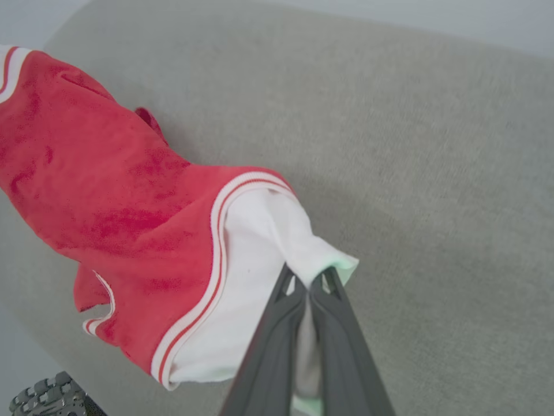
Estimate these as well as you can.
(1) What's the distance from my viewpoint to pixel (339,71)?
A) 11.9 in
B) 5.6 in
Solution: A
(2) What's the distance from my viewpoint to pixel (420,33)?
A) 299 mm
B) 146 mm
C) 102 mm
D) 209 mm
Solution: A
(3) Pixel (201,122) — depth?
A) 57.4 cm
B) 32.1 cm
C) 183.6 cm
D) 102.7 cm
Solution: B
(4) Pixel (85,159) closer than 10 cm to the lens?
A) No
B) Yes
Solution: A
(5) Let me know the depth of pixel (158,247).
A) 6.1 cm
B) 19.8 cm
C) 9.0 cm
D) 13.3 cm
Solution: B
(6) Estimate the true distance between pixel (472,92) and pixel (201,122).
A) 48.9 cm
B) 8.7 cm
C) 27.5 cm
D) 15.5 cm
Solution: C
